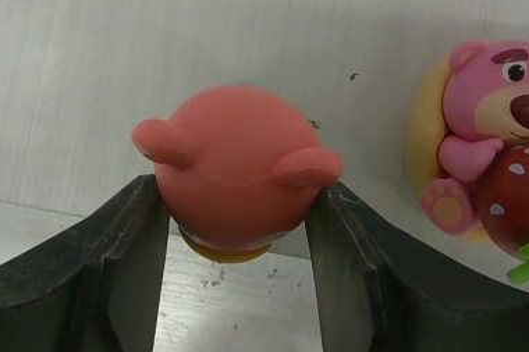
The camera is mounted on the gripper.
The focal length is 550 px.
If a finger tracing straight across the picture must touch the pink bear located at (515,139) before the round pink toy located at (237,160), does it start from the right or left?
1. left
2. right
2. right
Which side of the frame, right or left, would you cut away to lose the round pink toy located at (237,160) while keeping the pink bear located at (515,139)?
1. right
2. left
2. left
